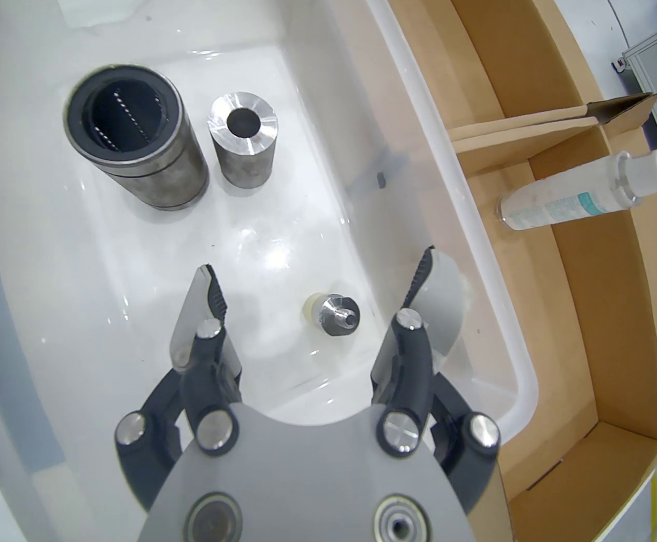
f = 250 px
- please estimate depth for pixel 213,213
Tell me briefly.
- The depth of pixel 213,213 is 0.171 metres.
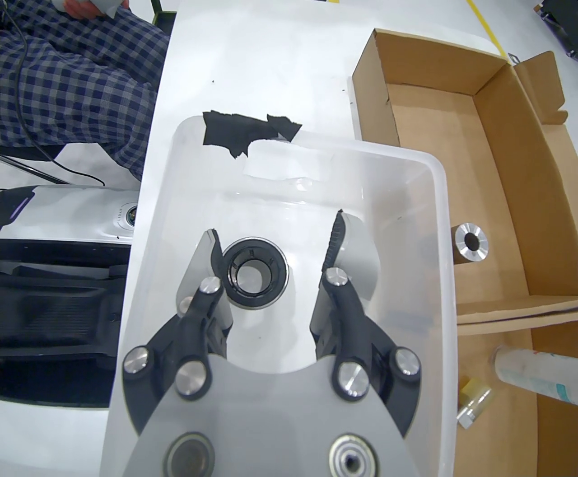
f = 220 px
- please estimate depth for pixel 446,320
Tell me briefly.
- The depth of pixel 446,320 is 0.130 metres.
